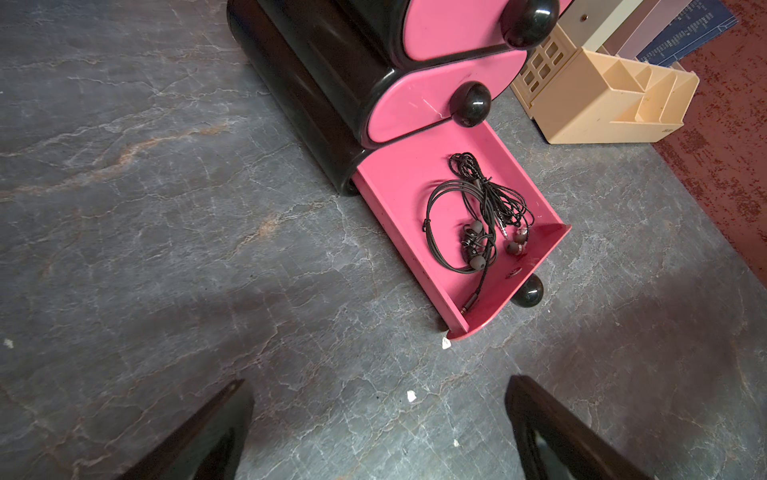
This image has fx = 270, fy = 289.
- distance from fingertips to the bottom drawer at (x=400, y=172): 20 centimeters.
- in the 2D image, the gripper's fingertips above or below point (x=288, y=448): Above.
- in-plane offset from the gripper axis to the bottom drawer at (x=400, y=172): Right: 2 centimeters; up: 2 centimeters.
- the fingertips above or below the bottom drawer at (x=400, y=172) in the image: Below.
